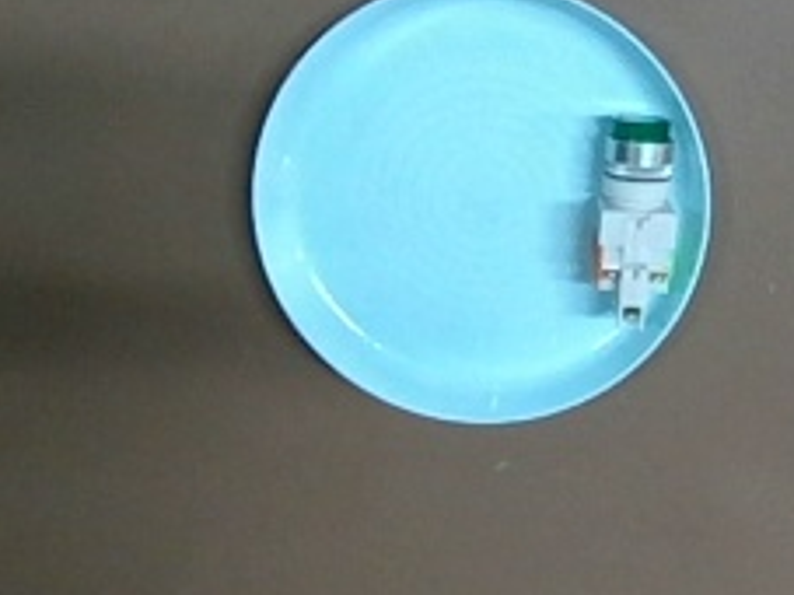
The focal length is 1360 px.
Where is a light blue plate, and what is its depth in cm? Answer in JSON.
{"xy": [428, 159], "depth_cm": 55.9}
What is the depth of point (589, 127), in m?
0.555
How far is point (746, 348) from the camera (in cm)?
58.4
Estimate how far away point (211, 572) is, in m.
0.611
